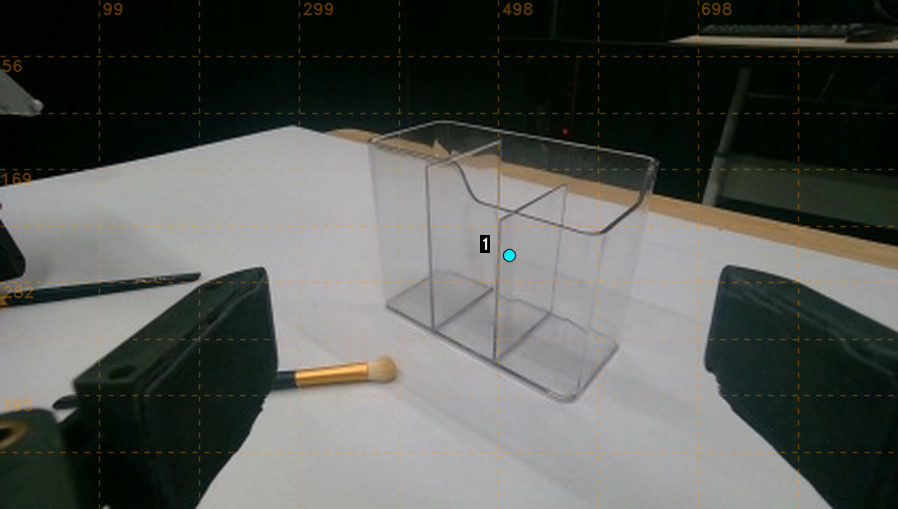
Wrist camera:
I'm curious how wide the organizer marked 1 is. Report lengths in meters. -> 0.132 m
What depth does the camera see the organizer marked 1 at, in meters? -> 0.197 m
